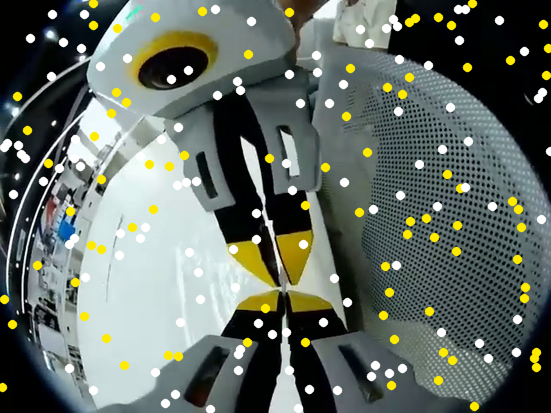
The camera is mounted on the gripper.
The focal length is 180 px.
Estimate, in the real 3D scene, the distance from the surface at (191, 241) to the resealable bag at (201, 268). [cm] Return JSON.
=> {"estimate_cm": 5.3}
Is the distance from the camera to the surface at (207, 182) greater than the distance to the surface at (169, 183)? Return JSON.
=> {"estimate": false}
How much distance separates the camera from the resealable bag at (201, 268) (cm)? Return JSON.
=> {"estimate_cm": 23.0}
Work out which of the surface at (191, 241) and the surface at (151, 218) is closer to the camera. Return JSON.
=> {"estimate": "surface at (191, 241)"}
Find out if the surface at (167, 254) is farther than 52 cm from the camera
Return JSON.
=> {"estimate": false}
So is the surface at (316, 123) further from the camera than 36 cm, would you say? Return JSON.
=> {"estimate": false}
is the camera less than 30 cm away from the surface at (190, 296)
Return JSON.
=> {"estimate": true}
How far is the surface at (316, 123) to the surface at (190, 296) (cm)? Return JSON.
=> {"estimate_cm": 29.2}
